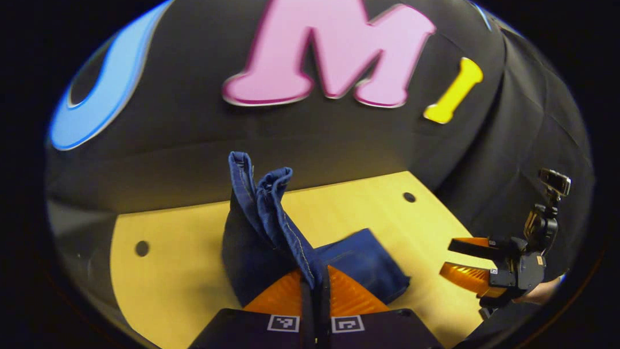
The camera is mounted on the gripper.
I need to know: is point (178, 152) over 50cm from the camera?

no

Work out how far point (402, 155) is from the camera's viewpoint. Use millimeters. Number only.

513

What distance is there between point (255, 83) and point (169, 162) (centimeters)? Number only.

21.1

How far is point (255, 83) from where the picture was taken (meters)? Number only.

0.212

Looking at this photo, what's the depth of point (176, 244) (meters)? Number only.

0.332

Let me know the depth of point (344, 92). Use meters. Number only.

0.271

